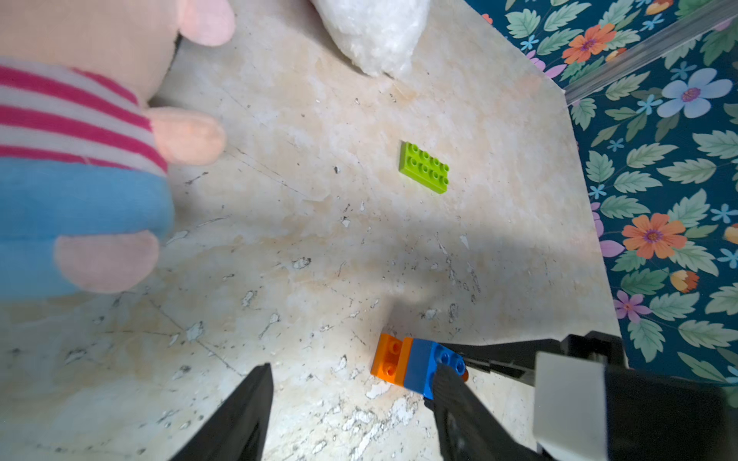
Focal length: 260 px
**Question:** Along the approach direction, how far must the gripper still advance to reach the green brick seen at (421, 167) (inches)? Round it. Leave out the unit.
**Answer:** 8

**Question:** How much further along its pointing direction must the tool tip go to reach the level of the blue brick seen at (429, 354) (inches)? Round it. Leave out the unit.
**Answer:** 2

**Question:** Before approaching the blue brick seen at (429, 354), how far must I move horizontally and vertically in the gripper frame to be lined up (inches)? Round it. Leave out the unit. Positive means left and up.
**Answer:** (-2, -2)

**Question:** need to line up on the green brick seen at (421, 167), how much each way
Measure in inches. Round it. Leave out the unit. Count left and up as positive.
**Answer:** (-3, +1)

